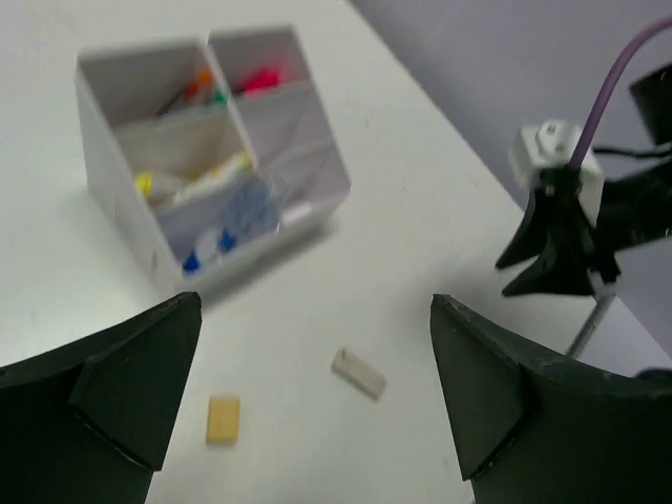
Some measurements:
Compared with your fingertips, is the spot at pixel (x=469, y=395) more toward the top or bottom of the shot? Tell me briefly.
The spot at pixel (x=469, y=395) is closer to the bottom edge than the fingertips.

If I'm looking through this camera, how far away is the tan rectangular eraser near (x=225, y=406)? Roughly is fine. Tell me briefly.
The distance between the lens and the tan rectangular eraser near (x=225, y=406) is 319 mm.

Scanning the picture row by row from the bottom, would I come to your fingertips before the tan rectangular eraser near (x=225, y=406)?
No.

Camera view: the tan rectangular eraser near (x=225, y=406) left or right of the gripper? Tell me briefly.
Horizontally, the tan rectangular eraser near (x=225, y=406) is offset from the gripper to the left.

